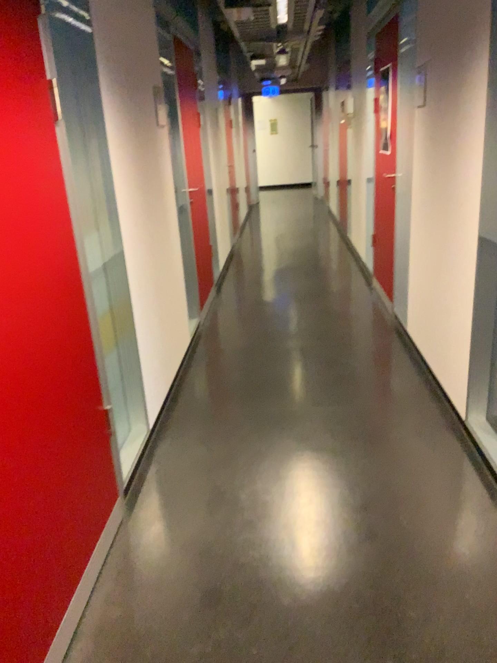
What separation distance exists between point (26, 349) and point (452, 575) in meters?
1.53

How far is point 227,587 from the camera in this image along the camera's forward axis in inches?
72.4

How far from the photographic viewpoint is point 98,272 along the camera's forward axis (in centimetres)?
217

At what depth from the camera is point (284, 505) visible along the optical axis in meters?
2.22

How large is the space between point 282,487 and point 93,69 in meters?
1.89

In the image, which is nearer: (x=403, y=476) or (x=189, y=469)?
(x=403, y=476)

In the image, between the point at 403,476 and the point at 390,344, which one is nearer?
the point at 403,476

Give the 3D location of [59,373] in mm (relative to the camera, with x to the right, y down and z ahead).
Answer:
(-581, 151, 1714)

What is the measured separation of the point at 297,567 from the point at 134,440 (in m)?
1.06

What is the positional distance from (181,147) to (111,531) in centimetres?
274

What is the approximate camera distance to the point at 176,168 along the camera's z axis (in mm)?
3873

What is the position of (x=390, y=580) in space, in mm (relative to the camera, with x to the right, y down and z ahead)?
(473, 844, 1829)

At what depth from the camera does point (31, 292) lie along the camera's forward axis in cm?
153

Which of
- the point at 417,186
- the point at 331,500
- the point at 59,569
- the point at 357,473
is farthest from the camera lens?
the point at 417,186

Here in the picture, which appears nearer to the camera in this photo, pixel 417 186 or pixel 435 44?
pixel 435 44

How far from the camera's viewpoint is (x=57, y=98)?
1719 mm

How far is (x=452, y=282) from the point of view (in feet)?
8.40

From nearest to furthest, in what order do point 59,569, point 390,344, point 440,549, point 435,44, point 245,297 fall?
point 59,569 < point 440,549 < point 435,44 < point 390,344 < point 245,297

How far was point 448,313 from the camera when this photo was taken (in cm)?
264

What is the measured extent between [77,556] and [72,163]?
140 centimetres

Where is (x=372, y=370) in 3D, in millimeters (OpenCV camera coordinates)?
(766, 282, 3389)

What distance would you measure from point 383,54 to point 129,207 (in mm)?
2576

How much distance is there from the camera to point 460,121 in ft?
7.89
